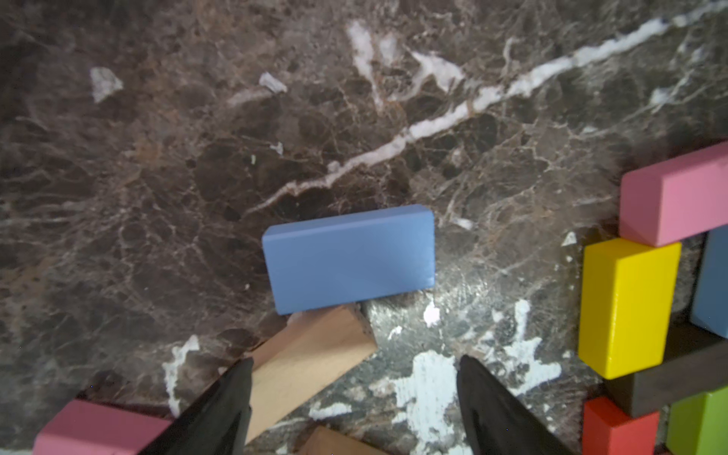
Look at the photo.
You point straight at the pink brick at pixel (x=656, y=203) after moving twelve centimetres to the right and five centimetres up.
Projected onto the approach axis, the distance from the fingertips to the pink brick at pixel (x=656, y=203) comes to three centimetres.
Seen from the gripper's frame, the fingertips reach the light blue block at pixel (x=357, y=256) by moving zero centimetres to the right, four centimetres up and one centimetre forward.
